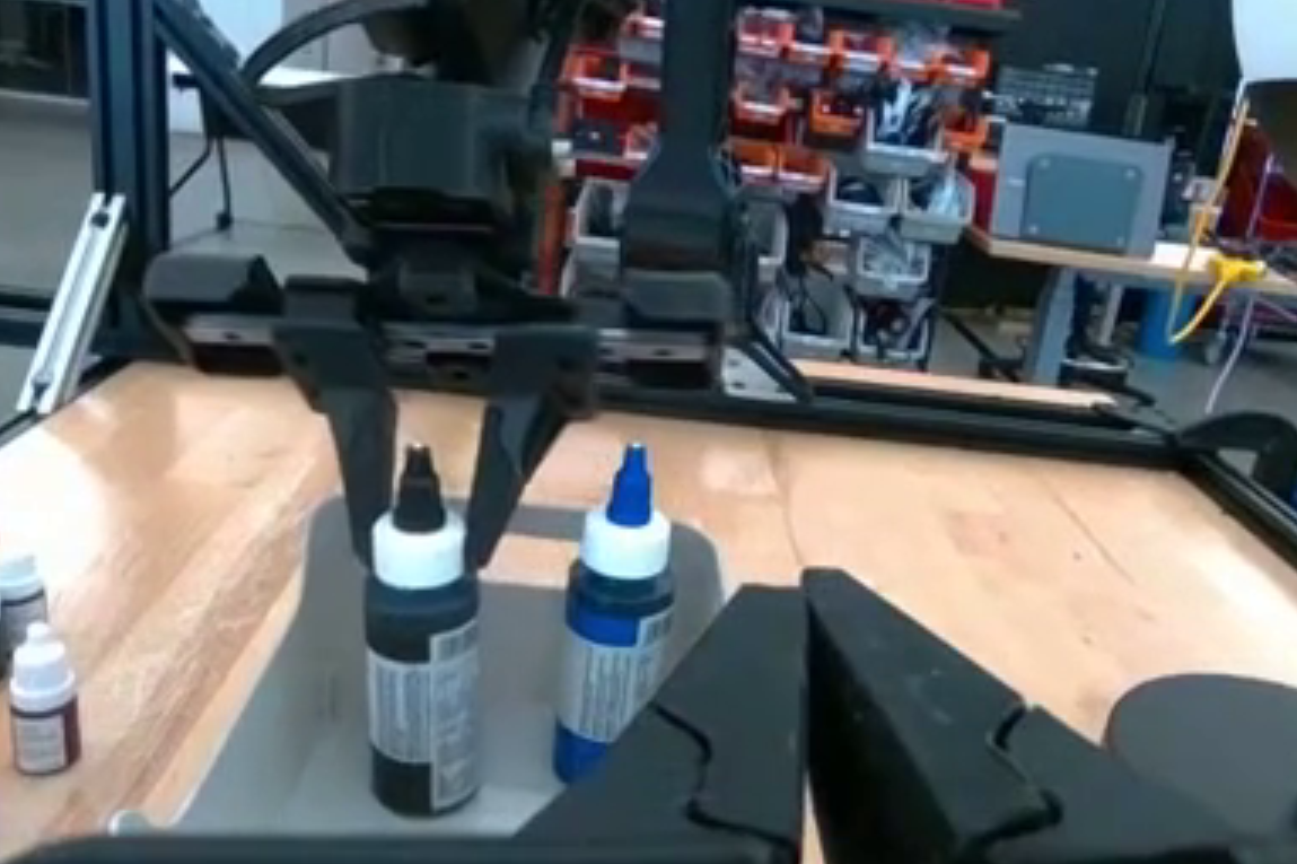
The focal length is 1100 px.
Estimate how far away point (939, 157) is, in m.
2.235
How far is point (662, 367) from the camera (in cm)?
37.8
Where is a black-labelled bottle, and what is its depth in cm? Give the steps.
Location: (421, 587)
Opposite edges: (423, 448), (423, 814)
Apparent size = 814 - 448 = 366 px
True size: about 11.4 cm
Depth = focal length * true size / apparent size = 1100 * 11.4 / 366 = 34.3 cm
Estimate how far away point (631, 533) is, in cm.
34.4
